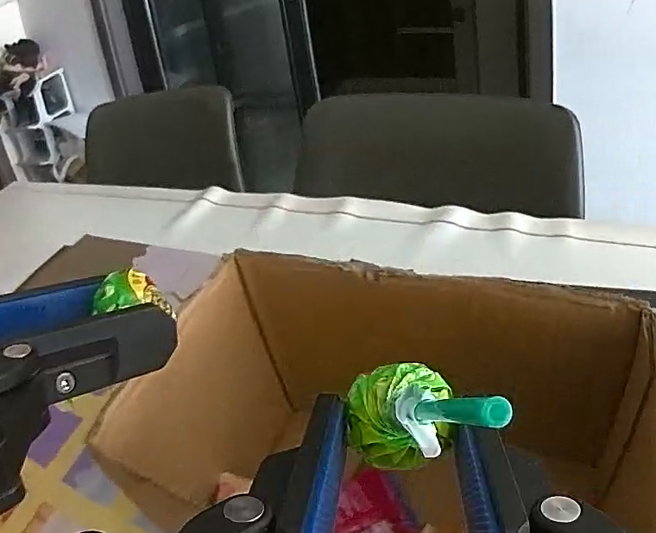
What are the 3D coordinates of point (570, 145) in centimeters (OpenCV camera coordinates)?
(27.2, -13.9, 54.8)

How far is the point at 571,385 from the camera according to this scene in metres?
0.255

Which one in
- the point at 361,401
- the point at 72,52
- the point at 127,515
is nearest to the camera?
the point at 361,401

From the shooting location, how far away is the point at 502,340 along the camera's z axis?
0.257 m

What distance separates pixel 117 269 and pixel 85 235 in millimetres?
145

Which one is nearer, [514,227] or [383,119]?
[514,227]

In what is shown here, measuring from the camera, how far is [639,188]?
118.4cm

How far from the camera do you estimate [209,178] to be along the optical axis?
87.9 centimetres

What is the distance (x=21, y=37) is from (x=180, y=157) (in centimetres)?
169.7

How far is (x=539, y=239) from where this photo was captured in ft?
1.736

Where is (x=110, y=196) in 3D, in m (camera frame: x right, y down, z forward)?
(-0.365, -0.114, 0.833)

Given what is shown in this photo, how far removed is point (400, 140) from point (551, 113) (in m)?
0.188

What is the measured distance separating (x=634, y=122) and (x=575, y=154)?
2.435 feet

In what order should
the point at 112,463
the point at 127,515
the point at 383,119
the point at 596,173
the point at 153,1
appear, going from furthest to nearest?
1. the point at 153,1
2. the point at 596,173
3. the point at 383,119
4. the point at 127,515
5. the point at 112,463

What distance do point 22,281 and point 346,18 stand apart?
3.079 metres

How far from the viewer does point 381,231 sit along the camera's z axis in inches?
23.30

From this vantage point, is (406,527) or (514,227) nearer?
(406,527)

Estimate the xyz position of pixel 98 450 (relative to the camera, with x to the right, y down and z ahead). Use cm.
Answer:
(-10.1, 7.8, 20.6)

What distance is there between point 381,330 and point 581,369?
0.110m

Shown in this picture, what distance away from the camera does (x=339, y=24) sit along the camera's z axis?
10.686ft

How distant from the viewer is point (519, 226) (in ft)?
1.810

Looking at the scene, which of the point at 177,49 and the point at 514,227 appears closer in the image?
the point at 514,227

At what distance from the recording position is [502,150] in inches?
23.13
